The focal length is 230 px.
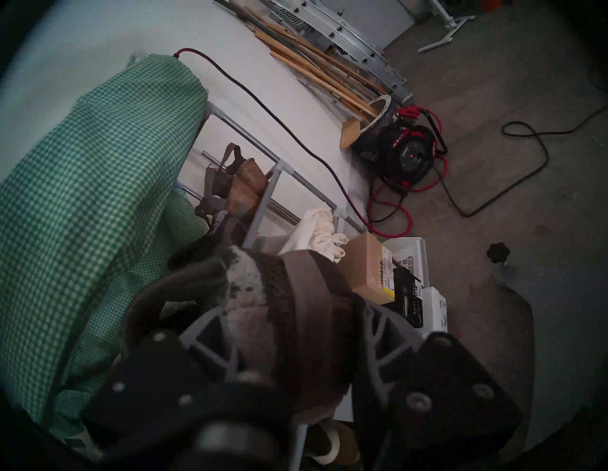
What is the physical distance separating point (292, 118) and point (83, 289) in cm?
120.9

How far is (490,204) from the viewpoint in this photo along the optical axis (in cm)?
78.0

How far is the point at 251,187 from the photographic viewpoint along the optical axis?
44.0 centimetres

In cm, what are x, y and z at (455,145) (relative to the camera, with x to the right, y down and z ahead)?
(77.0, -44.8, 107.4)

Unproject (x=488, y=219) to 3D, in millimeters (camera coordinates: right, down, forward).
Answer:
(672, -53, 759)

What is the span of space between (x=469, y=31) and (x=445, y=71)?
25.57 inches

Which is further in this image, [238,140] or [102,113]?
[238,140]

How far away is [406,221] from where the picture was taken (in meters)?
1.070

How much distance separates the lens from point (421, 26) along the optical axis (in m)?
2.351

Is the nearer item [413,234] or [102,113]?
[102,113]

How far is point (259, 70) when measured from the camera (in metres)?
1.140

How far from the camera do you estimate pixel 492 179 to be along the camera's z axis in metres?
0.817

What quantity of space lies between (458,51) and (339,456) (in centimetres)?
242.8

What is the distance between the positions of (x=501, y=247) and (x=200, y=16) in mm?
1654

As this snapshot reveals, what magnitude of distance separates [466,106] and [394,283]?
124.0 centimetres

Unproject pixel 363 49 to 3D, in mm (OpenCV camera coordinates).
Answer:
(440, -1337, 1505)

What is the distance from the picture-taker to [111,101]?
0.782 feet

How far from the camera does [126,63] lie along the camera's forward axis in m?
0.627

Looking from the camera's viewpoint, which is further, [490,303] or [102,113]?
[490,303]

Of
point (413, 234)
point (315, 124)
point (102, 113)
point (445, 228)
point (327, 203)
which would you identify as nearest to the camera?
point (102, 113)

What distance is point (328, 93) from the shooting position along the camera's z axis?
139.4cm

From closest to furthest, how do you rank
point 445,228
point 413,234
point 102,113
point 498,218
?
point 102,113 → point 498,218 → point 445,228 → point 413,234

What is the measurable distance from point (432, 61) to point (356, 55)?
2.484ft
